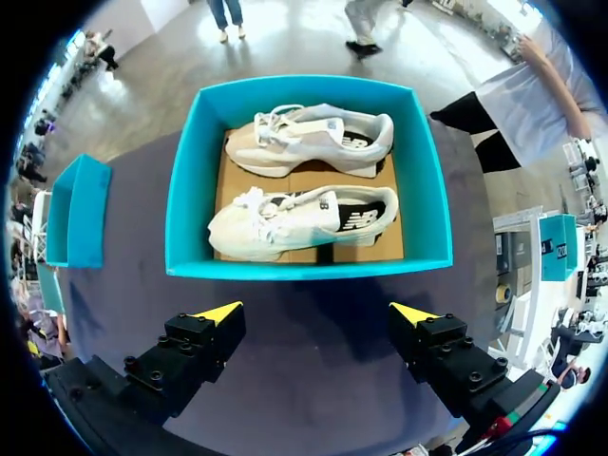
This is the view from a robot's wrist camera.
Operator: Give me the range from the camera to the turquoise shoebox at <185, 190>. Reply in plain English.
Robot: Estimated at 23.9 cm.
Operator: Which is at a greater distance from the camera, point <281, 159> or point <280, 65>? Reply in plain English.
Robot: Looks like point <280, 65>.
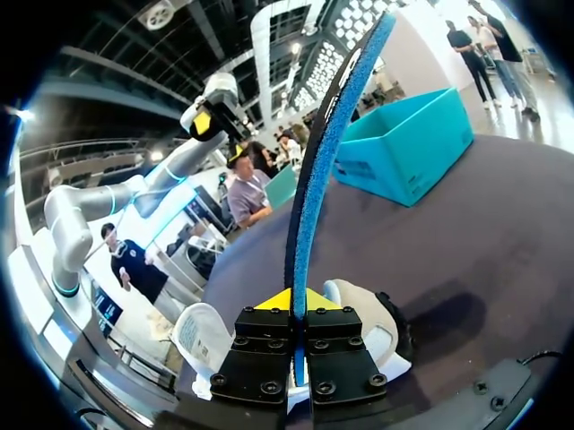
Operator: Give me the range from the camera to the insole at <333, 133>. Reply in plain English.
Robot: Estimated at 5.3 cm.
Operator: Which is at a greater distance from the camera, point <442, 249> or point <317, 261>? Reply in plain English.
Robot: Looks like point <317, 261>.
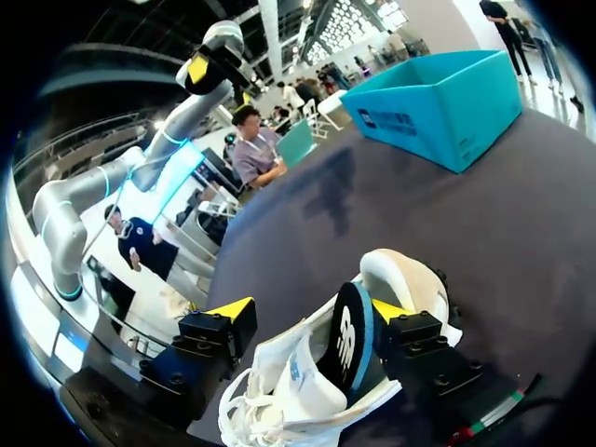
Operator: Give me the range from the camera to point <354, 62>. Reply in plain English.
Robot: Estimated at 471.6 cm.
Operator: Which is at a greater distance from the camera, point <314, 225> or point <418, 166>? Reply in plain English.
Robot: Looks like point <314, 225>.
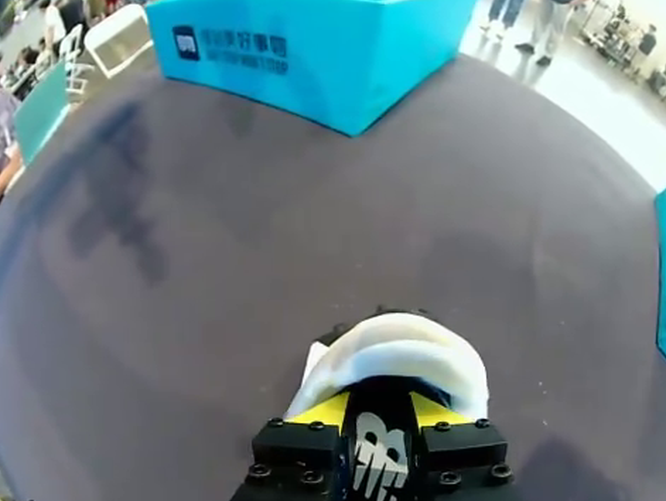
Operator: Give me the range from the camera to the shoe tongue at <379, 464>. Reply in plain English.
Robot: Estimated at 10.0 cm.
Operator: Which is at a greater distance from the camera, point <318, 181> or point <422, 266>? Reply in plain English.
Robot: Looks like point <318, 181>.
